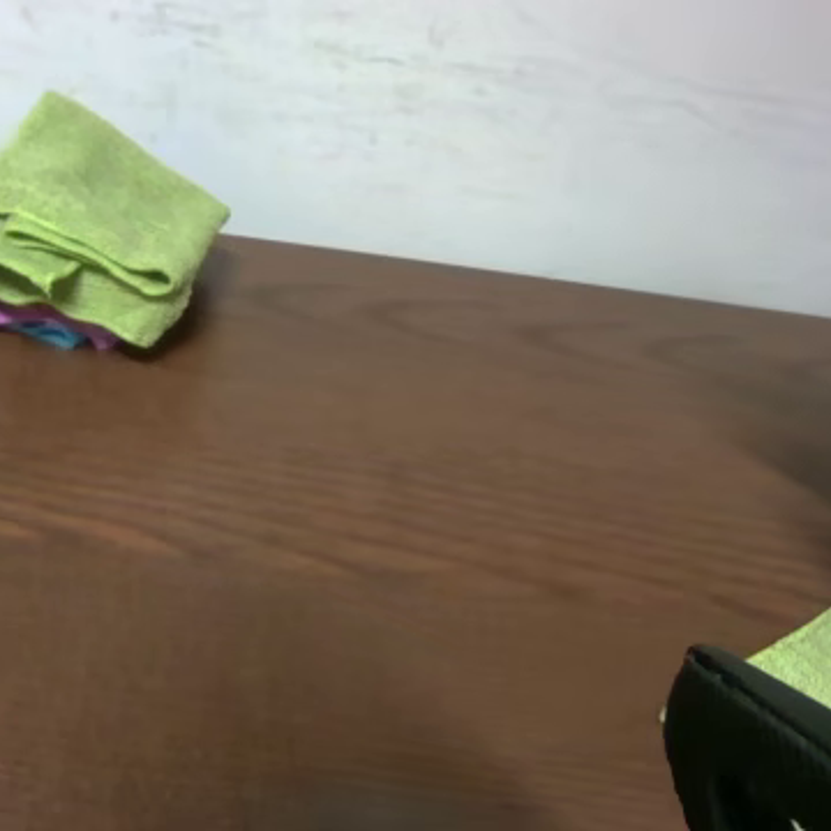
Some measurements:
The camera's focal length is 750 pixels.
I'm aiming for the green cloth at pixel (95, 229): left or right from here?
left
